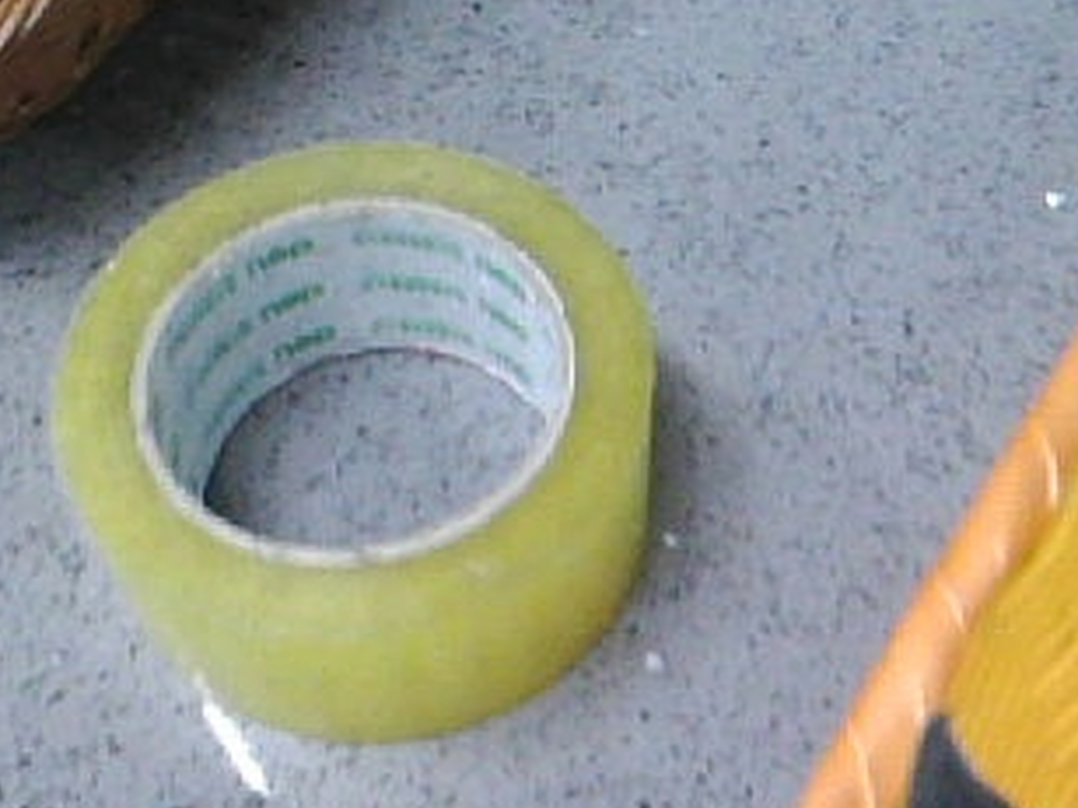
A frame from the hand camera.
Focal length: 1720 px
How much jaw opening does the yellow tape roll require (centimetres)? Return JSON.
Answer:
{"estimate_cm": 10.6}
